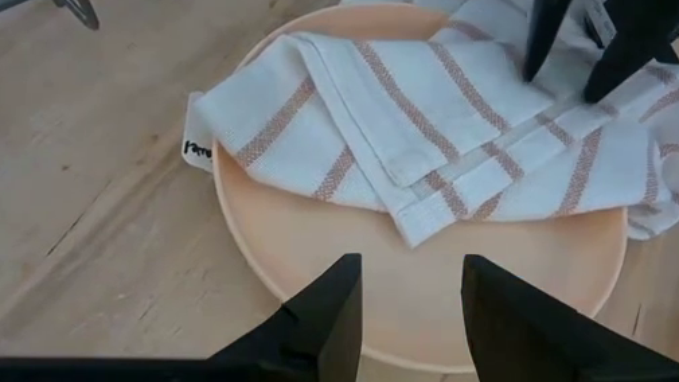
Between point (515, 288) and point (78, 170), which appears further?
point (78, 170)

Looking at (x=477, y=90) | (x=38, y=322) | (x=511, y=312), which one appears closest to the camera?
(x=511, y=312)

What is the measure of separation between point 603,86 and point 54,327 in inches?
10.53

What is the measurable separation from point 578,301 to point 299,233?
13.2cm

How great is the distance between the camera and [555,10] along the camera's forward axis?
0.634ft

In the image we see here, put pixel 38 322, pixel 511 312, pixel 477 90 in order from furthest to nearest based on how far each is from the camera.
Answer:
pixel 477 90 > pixel 38 322 > pixel 511 312

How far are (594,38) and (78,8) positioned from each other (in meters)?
0.28

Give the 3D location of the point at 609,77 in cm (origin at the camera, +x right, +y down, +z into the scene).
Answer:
(12.9, -5.4, 20.2)

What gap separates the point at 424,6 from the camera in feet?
0.78

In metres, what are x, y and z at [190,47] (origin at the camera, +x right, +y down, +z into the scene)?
(-0.082, -0.079, 0.244)

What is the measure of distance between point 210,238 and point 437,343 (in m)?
0.11

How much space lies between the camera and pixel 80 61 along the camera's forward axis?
0.23 m

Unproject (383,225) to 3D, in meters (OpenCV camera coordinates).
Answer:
(0.022, 0.017, 0.212)

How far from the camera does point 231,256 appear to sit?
204mm

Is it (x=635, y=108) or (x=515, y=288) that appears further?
(x=635, y=108)

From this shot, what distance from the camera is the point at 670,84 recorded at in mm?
210

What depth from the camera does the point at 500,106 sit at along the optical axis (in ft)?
0.70

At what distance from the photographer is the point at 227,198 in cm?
18.6

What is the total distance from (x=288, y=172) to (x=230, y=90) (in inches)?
1.77

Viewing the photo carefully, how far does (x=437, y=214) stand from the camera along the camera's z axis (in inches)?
7.77

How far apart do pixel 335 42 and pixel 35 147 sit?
5.87 inches

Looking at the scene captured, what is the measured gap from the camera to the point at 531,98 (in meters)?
0.22
